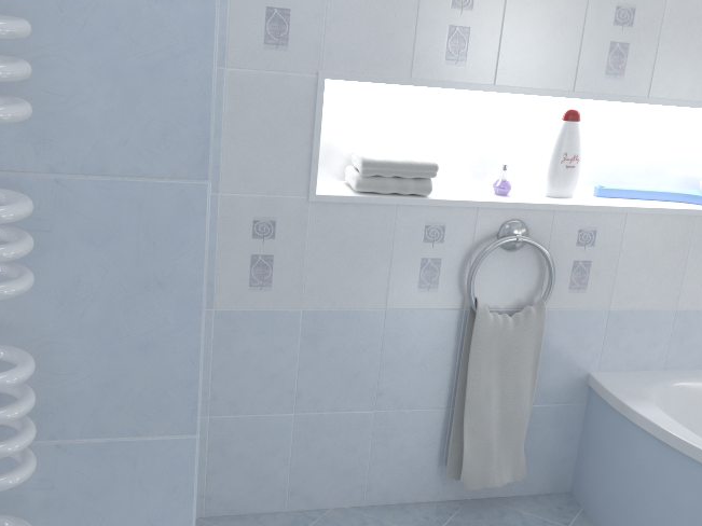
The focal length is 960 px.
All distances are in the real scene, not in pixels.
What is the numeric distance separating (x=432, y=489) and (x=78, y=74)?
2287 millimetres

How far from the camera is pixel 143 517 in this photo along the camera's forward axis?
1.25 m

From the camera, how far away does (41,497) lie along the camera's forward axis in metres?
1.20

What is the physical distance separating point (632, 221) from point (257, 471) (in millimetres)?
1399

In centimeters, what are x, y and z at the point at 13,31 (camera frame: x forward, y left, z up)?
(93, 32, 22)

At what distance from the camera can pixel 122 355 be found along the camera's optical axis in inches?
46.4

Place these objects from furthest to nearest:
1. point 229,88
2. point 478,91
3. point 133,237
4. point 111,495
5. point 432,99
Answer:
point 432,99 > point 478,91 > point 229,88 > point 111,495 > point 133,237

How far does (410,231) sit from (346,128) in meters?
0.36

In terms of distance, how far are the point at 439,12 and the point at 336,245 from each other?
2.30ft

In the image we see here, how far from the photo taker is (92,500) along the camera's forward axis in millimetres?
1224

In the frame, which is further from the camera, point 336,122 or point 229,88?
point 336,122

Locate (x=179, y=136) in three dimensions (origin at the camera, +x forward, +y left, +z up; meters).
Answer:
(1.12, 0.20, 0.15)

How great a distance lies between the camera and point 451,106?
2.92m

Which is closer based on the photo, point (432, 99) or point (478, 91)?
point (478, 91)

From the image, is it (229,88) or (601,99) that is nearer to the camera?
(229,88)

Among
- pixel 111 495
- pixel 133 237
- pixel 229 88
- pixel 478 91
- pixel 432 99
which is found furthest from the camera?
pixel 432 99

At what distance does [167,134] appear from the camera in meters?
1.12

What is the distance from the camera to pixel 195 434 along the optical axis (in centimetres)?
124

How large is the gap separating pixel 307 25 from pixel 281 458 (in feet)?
4.18

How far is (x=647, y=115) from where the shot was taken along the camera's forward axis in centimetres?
310

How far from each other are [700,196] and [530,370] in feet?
2.67

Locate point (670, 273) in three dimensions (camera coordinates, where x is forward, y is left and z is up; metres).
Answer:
(3.07, -1.04, -0.03)

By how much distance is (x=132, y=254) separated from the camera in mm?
1145
